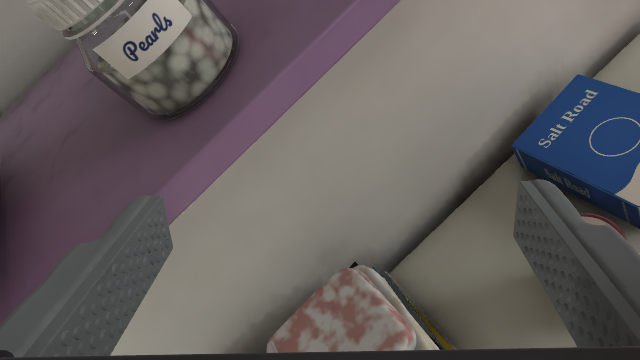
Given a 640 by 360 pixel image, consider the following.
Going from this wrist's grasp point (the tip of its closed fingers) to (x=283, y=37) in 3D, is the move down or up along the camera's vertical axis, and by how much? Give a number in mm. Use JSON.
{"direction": "up", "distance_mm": 74}

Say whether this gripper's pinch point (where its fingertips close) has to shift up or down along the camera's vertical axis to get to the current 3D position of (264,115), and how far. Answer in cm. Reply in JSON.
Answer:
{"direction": "up", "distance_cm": 3.9}

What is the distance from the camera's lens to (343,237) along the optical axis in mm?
667

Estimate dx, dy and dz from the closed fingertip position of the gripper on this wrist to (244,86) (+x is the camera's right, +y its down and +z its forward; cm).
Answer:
(-3.8, -5.2, 5.5)

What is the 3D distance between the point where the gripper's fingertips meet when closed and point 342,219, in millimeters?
488

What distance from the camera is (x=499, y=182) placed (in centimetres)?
69.7

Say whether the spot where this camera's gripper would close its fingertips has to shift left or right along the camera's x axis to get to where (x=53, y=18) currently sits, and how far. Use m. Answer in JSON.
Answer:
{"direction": "left", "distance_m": 0.110}

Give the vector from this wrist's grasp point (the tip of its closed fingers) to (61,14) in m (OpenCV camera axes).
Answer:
(-0.105, -0.075, 0.033)

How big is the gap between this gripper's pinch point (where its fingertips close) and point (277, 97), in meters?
0.071

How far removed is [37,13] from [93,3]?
0.026 metres

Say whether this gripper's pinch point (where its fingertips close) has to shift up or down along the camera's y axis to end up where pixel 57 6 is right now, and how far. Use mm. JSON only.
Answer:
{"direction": "up", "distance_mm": 78}

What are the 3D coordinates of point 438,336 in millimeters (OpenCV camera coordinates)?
(137, 181, 589)

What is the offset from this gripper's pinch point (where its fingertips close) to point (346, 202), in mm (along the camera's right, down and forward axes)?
(28, 17, 475)

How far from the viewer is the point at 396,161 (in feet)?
2.108

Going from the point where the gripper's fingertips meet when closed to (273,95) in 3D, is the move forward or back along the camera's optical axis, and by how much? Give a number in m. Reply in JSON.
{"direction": "forward", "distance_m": 0.048}

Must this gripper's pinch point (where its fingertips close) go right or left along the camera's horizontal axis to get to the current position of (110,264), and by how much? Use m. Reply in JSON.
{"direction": "left", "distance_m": 0.058}

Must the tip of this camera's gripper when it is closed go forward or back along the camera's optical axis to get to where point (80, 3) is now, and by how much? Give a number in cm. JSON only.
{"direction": "forward", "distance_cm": 3.0}

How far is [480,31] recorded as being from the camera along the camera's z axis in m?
0.600
